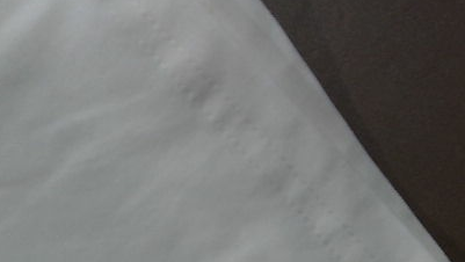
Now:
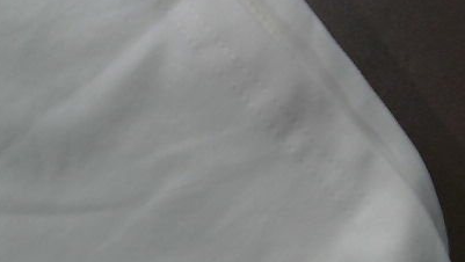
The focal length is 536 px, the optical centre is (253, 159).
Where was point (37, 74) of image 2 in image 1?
out of view
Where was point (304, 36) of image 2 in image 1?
out of view
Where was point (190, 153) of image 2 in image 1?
[97, 122]
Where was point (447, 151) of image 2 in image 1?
[382, 119]
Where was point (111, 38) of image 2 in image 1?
out of view
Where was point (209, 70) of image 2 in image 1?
[118, 28]
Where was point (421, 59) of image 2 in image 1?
[355, 17]
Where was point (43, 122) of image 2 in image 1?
out of view
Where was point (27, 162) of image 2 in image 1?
out of view
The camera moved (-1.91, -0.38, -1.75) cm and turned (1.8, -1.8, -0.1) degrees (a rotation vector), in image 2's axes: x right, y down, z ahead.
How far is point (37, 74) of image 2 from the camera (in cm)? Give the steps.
Same point in image 1: out of view, so can't triangulate
Depth ≈ 17.3 cm
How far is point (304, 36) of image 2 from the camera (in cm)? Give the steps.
Same point in image 1: out of view, so can't triangulate
Depth ≈ 16.7 cm
